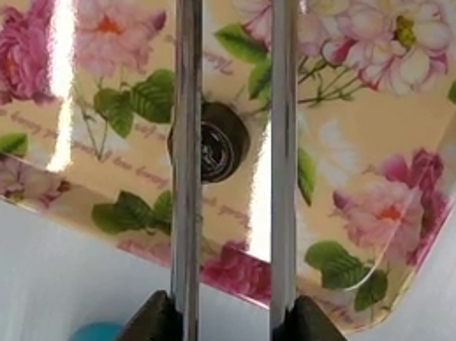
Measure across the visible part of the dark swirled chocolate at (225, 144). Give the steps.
Actual span ≈ 2.5 cm
Endpoints: (225, 106), (225, 178)
Span in pixels = 178 − 106 = 72 px
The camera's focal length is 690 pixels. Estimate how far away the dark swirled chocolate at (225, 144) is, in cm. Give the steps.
Depth = focal length × actual span / span in pixels = 690 × 2.5 / 72 = 24.0 cm
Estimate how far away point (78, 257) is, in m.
0.285
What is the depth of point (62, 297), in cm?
29.5
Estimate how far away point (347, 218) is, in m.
0.251
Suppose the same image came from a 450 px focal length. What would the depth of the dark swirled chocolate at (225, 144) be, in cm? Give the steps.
Depth = focal length × actual span / span in pixels = 450 × 2.5 / 72 = 15.6 cm
